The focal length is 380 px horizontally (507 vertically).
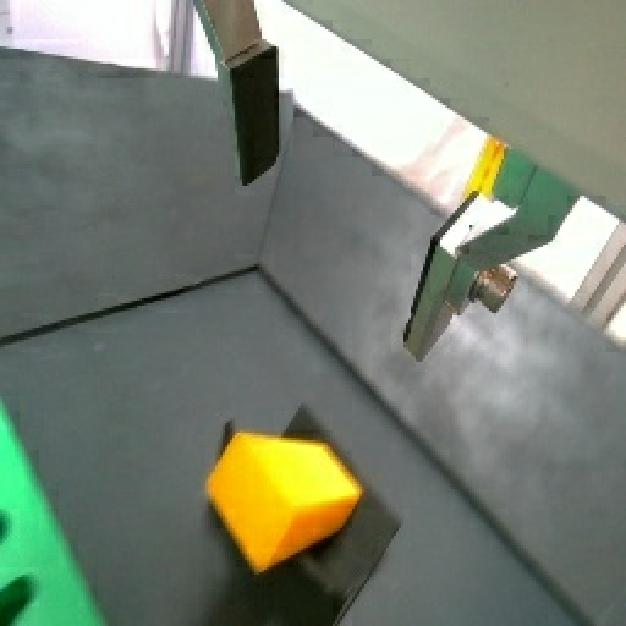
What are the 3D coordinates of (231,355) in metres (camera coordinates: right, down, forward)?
(-0.086, 0.035, 0.440)

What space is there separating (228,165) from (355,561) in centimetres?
41.1

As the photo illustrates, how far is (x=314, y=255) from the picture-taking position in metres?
0.543

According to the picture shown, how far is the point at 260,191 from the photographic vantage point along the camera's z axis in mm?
576

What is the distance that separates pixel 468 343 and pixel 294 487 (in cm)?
31.3

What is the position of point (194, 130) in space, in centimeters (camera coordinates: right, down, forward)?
(-14.6, -18.2, 50.1)

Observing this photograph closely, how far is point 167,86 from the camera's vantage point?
0.479 m

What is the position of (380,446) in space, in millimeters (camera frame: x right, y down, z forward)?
(82, 108, 422)

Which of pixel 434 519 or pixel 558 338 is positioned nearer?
pixel 434 519

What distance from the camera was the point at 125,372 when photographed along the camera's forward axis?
378 mm

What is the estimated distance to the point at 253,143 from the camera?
0.146 meters

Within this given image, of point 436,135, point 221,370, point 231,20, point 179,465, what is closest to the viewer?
point 231,20

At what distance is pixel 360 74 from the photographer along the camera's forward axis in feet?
2.195

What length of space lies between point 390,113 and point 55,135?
0.486 meters

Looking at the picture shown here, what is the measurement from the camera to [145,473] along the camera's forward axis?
1.044ft

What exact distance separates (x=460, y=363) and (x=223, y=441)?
0.295 m

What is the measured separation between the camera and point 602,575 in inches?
14.16

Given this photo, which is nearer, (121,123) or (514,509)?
(514,509)

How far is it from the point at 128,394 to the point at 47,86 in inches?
9.88

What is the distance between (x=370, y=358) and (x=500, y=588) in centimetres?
22.0

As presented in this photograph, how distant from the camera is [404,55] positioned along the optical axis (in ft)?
0.244

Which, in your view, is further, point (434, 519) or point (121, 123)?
point (121, 123)

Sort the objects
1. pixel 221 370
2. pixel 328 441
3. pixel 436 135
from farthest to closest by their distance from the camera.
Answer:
pixel 436 135
pixel 221 370
pixel 328 441
